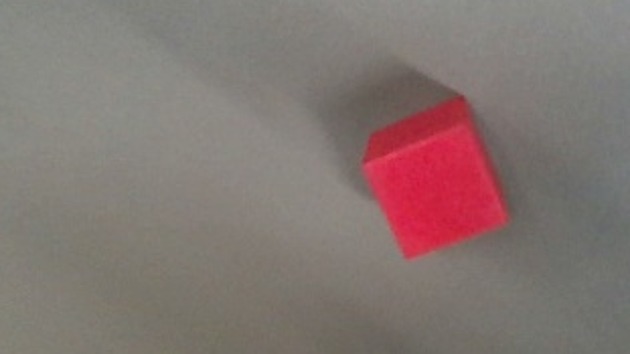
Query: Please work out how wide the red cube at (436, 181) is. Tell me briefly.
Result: From the image, the width of the red cube at (436, 181) is estimated at 3.3 centimetres.
